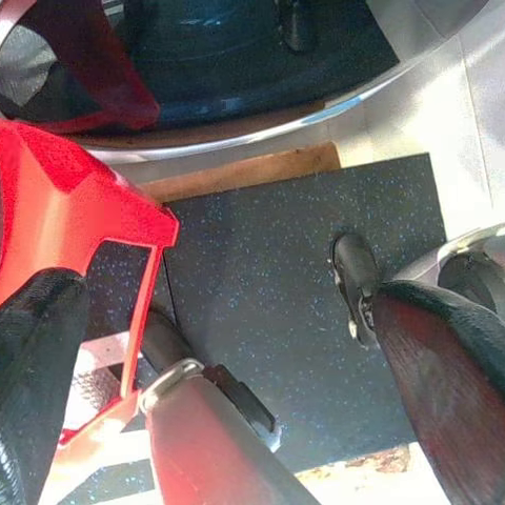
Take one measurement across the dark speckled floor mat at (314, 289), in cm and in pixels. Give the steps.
True size ≈ 47.1 cm
Endpoints: (293, 180), (347, 457)
Size in the image = sqrt((347 - 293)^2 + (457 - 180)^2) = 282 px
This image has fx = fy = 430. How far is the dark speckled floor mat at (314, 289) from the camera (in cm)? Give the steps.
Depth = focal length * true size / size in the image = 430 * 47.1 / 282 = 71.8 cm
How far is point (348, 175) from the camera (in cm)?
68.5
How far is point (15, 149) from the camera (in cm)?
25.1
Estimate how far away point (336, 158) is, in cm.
75.1
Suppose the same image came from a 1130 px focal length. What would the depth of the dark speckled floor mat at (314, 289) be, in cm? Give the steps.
Depth = focal length * true size / size in the image = 1130 * 47.1 / 282 = 188.7 cm
